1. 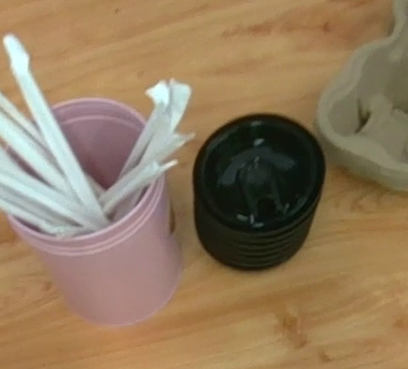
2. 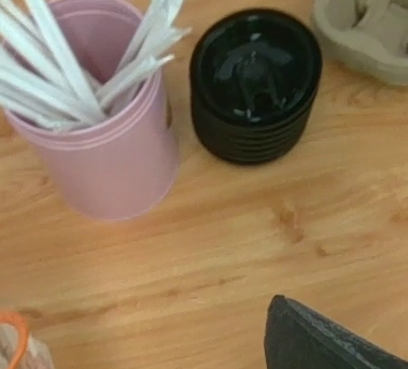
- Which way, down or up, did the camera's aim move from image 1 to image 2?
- Down
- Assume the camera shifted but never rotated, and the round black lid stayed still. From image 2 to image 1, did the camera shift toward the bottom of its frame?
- No
